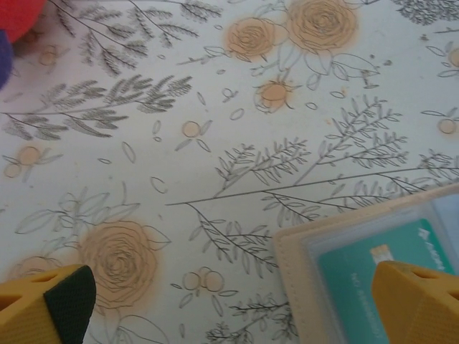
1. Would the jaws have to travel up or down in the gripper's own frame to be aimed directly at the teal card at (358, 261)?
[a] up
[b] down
b
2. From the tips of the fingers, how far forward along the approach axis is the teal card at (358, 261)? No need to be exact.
31 millimeters
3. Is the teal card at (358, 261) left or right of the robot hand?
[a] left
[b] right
b
